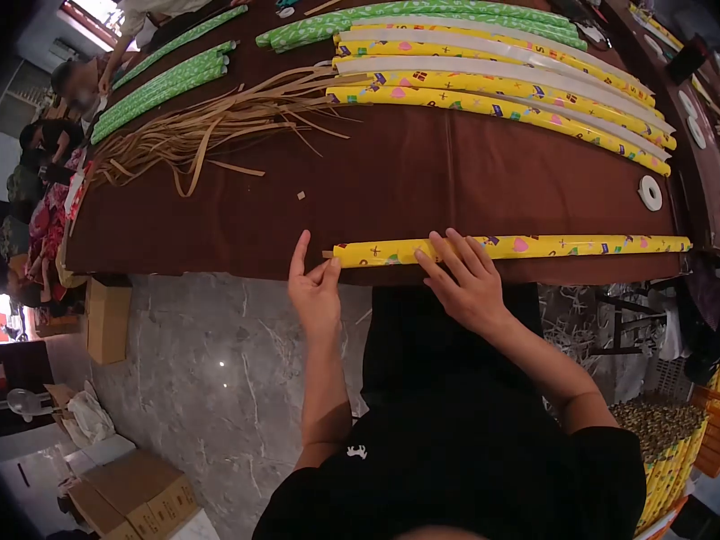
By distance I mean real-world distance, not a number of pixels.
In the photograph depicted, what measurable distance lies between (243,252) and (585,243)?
523mm

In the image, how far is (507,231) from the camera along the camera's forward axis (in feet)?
1.130

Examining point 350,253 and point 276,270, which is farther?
point 276,270

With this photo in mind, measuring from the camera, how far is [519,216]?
0.347 m

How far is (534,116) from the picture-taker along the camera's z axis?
320 millimetres

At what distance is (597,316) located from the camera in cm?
94.2

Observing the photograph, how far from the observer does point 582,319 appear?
0.959 metres

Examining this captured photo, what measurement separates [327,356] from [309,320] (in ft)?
0.174

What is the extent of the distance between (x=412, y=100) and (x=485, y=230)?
0.755 ft

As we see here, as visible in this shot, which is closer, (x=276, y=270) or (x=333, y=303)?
(x=333, y=303)

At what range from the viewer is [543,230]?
0.336 metres

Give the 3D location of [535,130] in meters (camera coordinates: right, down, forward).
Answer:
(0.295, -0.239, 0.355)

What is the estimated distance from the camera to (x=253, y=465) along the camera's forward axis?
48.05 inches

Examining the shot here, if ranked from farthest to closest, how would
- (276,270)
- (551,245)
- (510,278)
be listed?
1. (276,270)
2. (510,278)
3. (551,245)

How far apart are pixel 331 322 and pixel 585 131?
506mm

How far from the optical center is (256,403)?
123.8cm

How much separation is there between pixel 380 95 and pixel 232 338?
4.259ft

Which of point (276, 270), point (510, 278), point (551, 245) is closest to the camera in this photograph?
point (551, 245)

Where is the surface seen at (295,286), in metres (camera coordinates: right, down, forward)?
(-0.080, 0.021, 0.335)

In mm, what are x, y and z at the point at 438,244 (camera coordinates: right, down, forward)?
(96, -32, 331)

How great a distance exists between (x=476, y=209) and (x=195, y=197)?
48.2 cm

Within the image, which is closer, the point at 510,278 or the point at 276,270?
the point at 510,278

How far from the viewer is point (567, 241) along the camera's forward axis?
30.2cm
